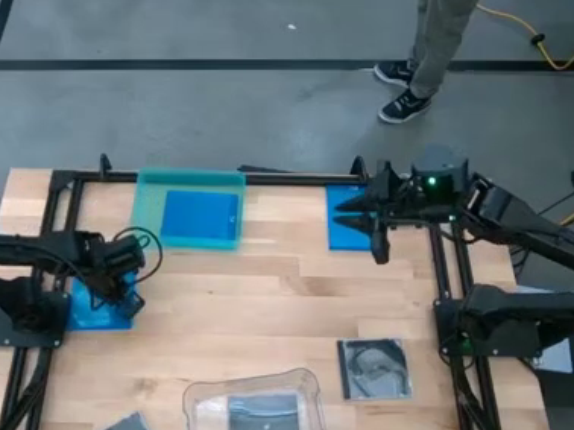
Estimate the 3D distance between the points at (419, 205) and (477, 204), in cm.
8.4
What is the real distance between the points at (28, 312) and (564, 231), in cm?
90.7
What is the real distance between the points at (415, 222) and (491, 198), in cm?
11.8
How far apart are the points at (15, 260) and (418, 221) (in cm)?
64.9
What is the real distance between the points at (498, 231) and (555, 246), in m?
0.07
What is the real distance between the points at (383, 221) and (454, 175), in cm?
14.2
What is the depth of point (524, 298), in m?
0.85
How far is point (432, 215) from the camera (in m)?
0.77
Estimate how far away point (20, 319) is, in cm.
92.7
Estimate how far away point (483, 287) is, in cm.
92.6
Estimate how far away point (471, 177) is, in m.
0.73
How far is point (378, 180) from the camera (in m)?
0.76
